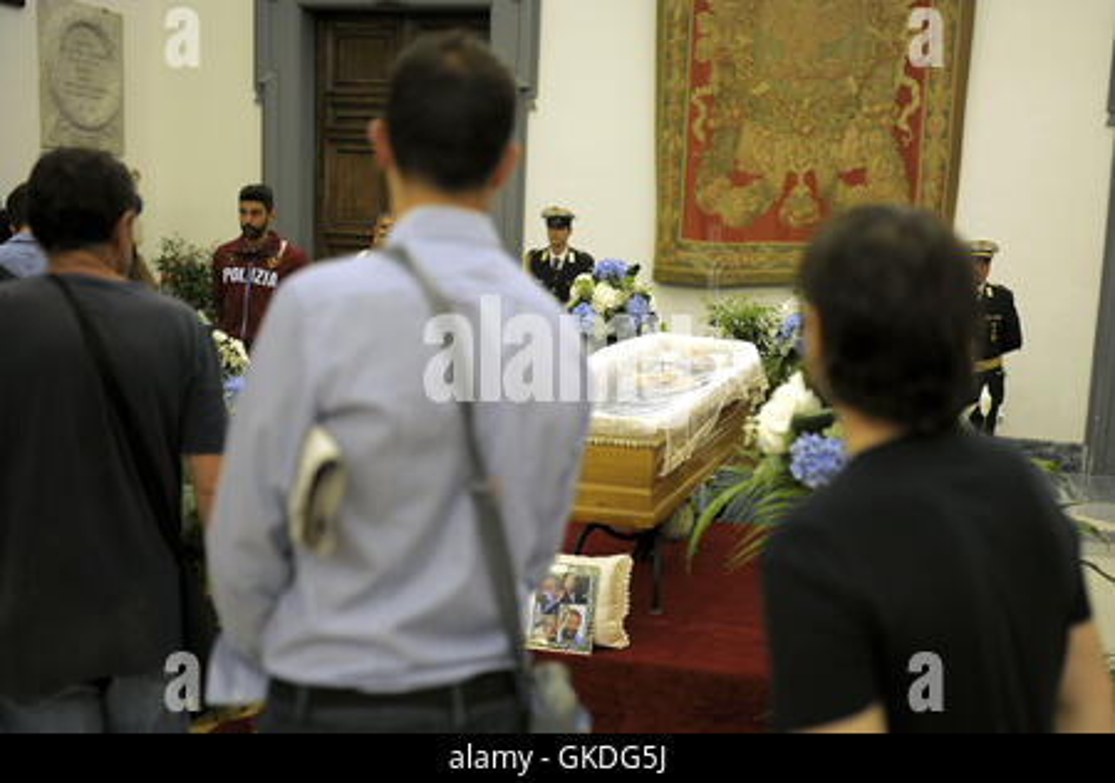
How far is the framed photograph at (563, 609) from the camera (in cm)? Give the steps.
Opposite edges: (564, 562), (564, 654)
Actual size ~ 31.9 cm
Size in the image = 654 - 562 = 92 px
Focal length ~ 1110 px
Depth = focal length * actual size / size in the image = 1110 * 31.9 / 92 = 384.9 cm
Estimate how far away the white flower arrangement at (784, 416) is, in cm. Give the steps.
Opposite edges: (810, 389), (757, 447)
Actual size ~ 19.9 cm
Size in the image = sqrt((810 - 757)**2 + (447 - 389)**2) = 79 px
Depth = focal length * actual size / size in the image = 1110 * 19.9 / 79 = 279.6 cm
